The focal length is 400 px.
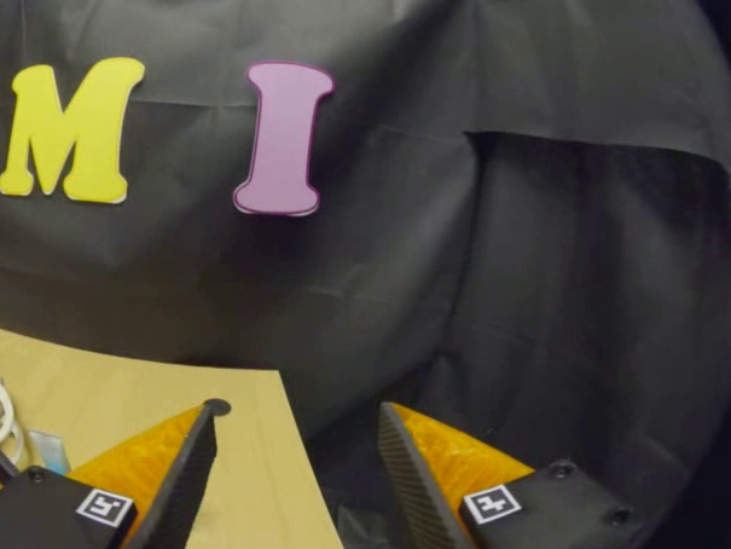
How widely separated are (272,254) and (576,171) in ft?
2.112

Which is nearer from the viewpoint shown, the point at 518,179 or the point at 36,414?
the point at 36,414

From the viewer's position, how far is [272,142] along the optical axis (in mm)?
690

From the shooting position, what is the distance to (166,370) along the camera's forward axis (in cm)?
72.3

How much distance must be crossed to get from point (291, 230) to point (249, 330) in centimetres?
25.2

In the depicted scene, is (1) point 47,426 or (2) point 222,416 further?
(2) point 222,416

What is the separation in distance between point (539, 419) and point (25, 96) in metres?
1.298

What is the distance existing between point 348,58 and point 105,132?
1.654ft

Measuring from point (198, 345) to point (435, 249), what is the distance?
0.564m

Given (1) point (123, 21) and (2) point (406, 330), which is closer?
(1) point (123, 21)

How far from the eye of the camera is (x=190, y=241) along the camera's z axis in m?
0.697

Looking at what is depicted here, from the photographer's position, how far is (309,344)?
0.850 metres

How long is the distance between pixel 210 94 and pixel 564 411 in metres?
0.985

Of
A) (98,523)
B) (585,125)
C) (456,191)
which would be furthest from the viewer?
(456,191)

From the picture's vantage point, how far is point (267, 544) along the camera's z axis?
1.257ft

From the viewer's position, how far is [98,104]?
555 mm

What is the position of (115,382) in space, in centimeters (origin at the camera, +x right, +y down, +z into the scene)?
(-47.0, 24.2, 62.7)

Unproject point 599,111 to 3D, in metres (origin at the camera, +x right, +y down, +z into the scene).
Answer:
(0.453, -0.331, 0.591)

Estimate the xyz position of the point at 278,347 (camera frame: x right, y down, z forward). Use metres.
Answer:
(-0.182, 0.178, 0.826)

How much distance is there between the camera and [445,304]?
3.123ft

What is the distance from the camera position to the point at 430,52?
76.9 centimetres

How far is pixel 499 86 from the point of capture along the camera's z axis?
0.762 metres

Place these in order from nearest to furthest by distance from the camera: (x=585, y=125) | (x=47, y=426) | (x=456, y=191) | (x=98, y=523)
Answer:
(x=98, y=523), (x=47, y=426), (x=585, y=125), (x=456, y=191)
